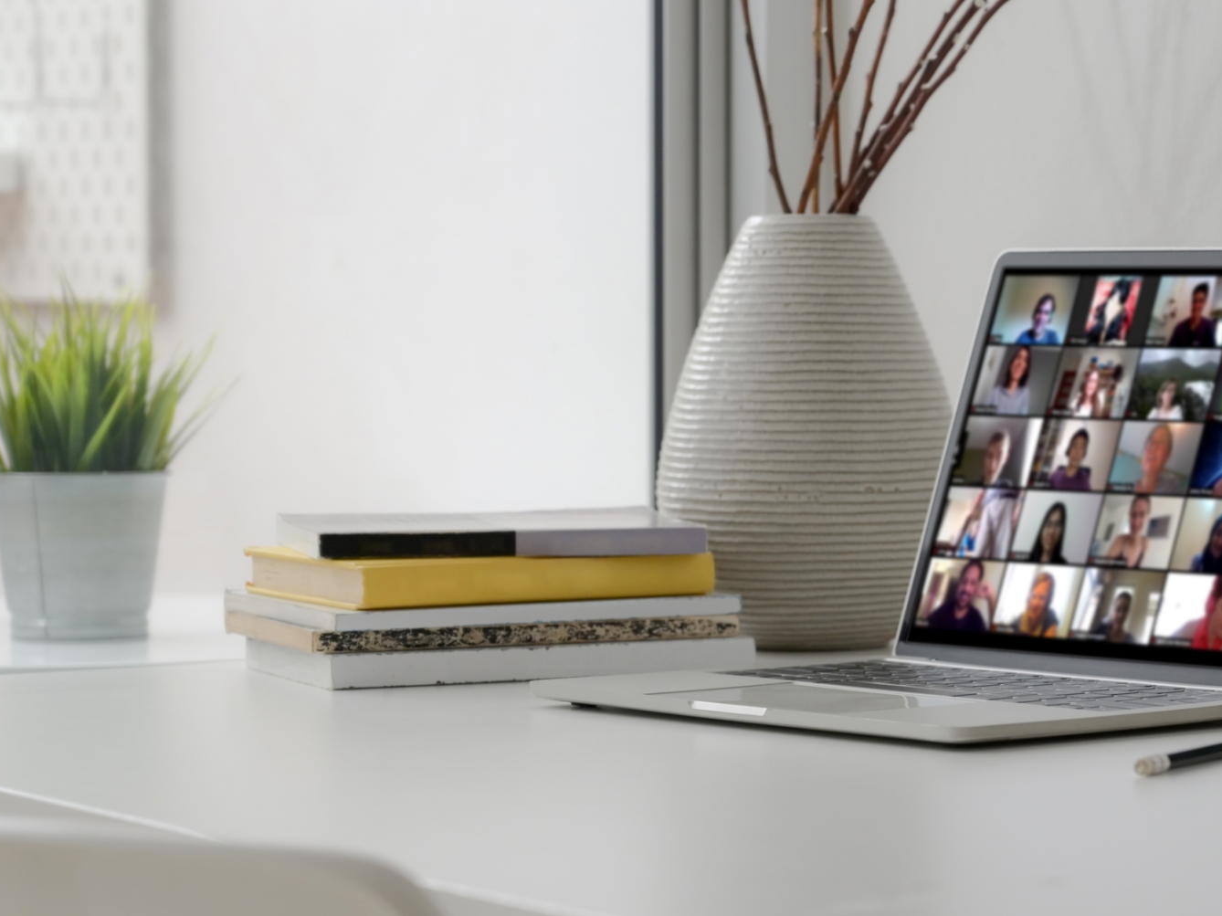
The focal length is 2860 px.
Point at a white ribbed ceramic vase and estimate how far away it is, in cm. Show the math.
Position in the image: (810, 432)
Edge pixels: (805, 216), (810, 647)
Span in pixels = sqrt((810 - 805)^2 + (647 - 216)^2) = 431 px
Actual span: about 22.9 cm
Depth = focal length * actual span / span in pixels = 2860 * 22.9 / 431 = 152.0 cm
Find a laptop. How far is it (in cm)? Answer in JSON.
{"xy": [1126, 502], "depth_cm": 137.3}
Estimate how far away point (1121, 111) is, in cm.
161.0
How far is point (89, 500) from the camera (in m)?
1.586
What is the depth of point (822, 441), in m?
1.505
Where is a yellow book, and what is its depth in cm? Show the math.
Position in the image: (471, 576)
Edge pixels: (250, 586), (708, 576)
Span in pixels = sqrt((708 - 250)^2 + (586 - 576)^2) = 458 px
Actual span: about 22.1 cm
Depth = focal length * actual span / span in pixels = 2860 * 22.1 / 458 = 138.0 cm
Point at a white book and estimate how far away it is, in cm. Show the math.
Position in the image: (473, 610)
Edge pixels: (231, 610), (736, 610)
Span in pixels = 736 - 231 = 505 px
Actual span: about 24.1 cm
Depth = focal length * actual span / span in pixels = 2860 * 24.1 / 505 = 136.5 cm
